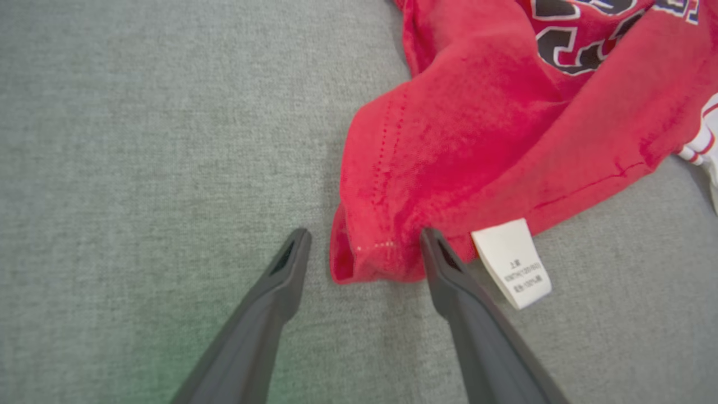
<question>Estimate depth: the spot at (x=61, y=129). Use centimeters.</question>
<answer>8.6 centimeters</answer>
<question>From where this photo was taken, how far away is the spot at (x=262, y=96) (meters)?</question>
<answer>0.108 meters</answer>
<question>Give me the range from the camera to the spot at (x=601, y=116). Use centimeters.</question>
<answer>12.4 centimeters</answer>
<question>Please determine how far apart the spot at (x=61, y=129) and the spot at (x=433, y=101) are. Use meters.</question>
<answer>0.127 meters</answer>
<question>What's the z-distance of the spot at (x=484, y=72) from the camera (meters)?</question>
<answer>0.112 meters</answer>
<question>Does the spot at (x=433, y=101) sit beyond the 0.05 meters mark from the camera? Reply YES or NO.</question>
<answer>YES</answer>
